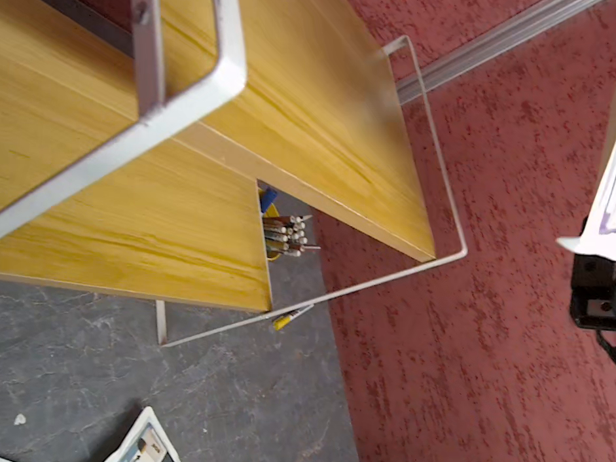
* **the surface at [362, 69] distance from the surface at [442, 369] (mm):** 632
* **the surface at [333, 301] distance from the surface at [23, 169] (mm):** 741
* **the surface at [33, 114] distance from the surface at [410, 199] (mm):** 273
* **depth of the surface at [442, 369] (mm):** 821
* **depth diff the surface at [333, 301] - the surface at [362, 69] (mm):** 607
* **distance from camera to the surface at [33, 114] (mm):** 290
